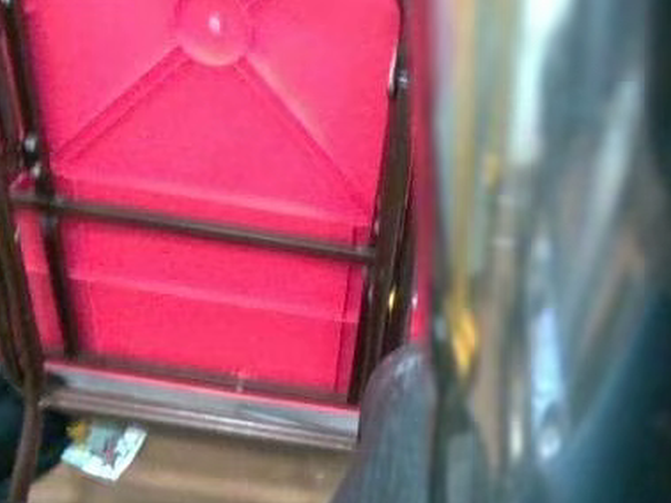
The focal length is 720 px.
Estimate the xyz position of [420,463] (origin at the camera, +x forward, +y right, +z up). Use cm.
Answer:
(8.8, 1.1, -2.6)

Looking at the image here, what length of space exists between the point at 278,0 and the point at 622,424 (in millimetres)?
571

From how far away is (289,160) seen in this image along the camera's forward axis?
0.678 metres

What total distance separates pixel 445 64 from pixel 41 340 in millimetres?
792

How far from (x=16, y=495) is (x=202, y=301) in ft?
0.999

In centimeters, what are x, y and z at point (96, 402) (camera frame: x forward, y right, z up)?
(85.2, -27.0, -17.3)

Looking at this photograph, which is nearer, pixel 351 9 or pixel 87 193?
pixel 351 9

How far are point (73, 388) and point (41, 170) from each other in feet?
0.901

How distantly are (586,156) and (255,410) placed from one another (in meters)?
0.799

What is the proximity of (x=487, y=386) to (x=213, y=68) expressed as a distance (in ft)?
1.949

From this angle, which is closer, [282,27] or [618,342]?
[618,342]

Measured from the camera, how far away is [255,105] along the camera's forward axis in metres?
0.653

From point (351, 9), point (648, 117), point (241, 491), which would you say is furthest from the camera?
point (241, 491)

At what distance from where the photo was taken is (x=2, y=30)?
62.5cm

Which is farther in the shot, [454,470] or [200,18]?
[200,18]

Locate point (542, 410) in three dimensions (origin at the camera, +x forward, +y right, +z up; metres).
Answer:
(0.081, 0.024, -0.018)

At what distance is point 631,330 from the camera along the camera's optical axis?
0.076 m

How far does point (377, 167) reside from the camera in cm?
66.6

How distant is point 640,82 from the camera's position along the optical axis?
0.228 ft

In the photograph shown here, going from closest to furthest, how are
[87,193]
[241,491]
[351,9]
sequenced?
[351,9] → [87,193] → [241,491]

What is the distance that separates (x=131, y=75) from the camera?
0.657 metres

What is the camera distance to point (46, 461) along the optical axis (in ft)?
3.123

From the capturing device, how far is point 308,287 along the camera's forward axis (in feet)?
2.474
